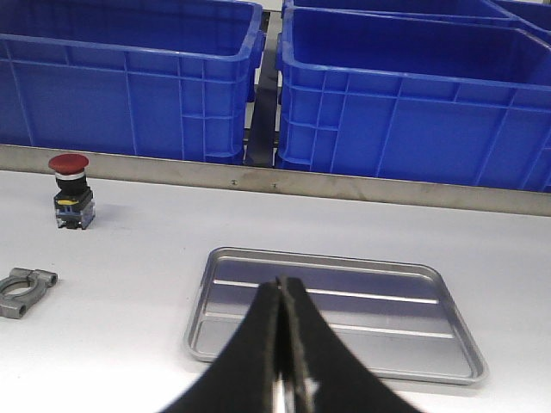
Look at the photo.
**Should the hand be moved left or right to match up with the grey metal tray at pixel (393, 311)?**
Right

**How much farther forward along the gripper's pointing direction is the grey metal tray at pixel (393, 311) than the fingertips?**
9.1 inches

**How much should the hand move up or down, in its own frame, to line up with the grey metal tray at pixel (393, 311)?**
Down by 6.5 inches

